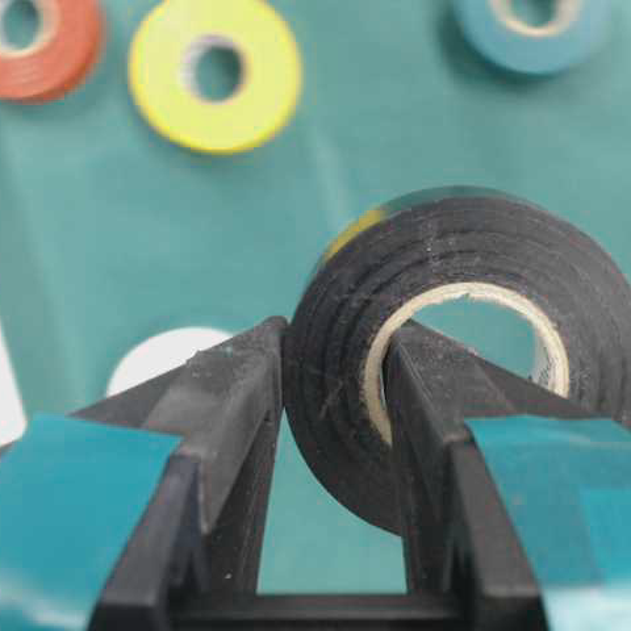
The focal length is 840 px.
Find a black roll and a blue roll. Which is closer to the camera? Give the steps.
Black roll: at (441, 242), depth ≈ 14.2 cm
Blue roll: at (552, 46), depth ≈ 38.7 cm
Depths: 14.2 < 38.7
Closer: black roll
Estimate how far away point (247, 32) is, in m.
0.39
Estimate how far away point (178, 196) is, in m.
0.41
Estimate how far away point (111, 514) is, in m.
0.08
